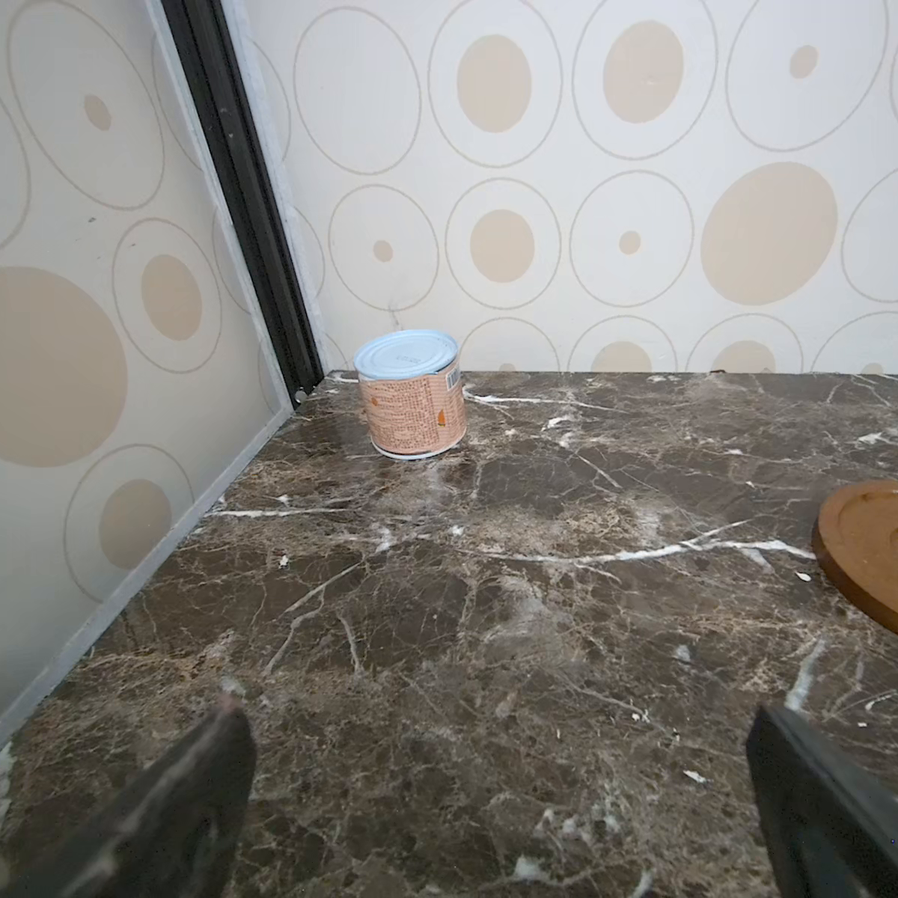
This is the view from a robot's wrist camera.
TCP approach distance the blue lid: 28.8 cm.
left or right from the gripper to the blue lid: Left.
